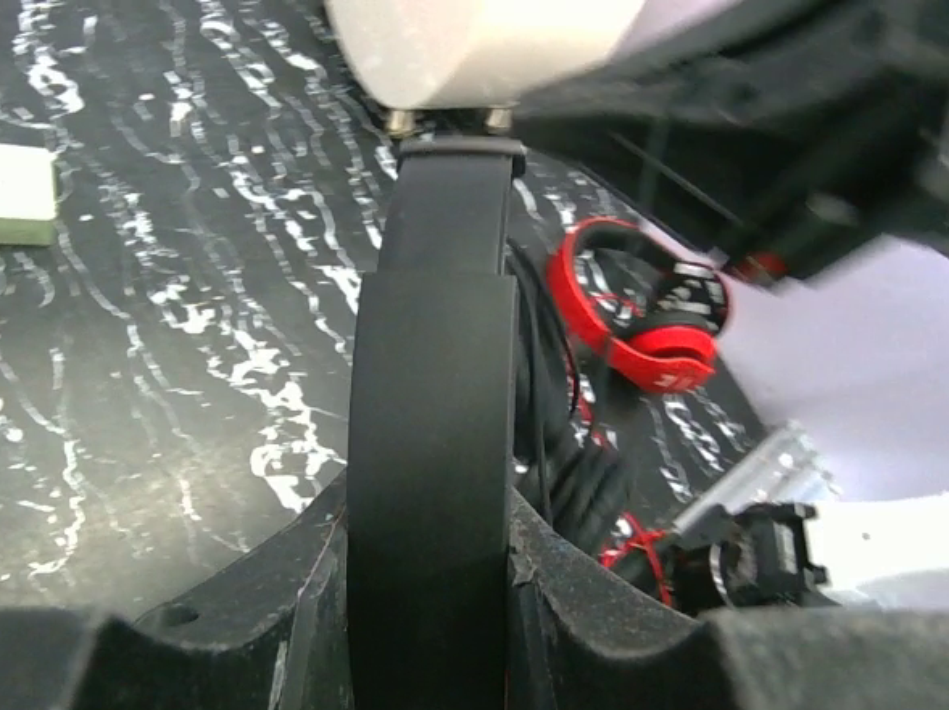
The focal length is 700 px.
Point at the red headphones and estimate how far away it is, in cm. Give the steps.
Location: (661, 346)
Opposite edges: (551, 260), (714, 348)
Span in the image = √((714 − 551)² + (348 − 260)²) = 185 px
Real span ≈ 17.0 cm
Distance from the camera = focal length × real span / span in the image = 700 × 17.0 / 185 = 64.3 cm
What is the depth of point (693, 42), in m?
0.188
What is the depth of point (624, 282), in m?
0.744
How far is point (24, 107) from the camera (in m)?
0.487
